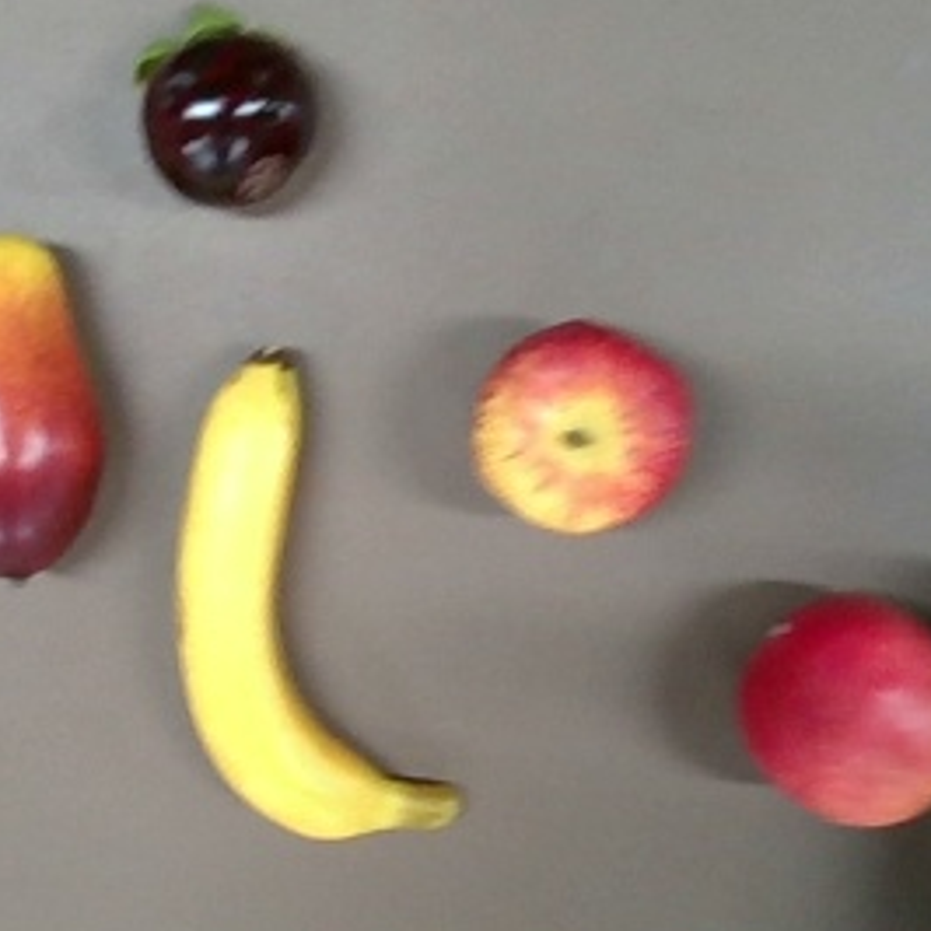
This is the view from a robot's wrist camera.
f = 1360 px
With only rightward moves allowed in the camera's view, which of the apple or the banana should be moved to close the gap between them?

the banana

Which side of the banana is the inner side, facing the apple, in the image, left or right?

right

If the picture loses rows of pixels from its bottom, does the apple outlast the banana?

yes

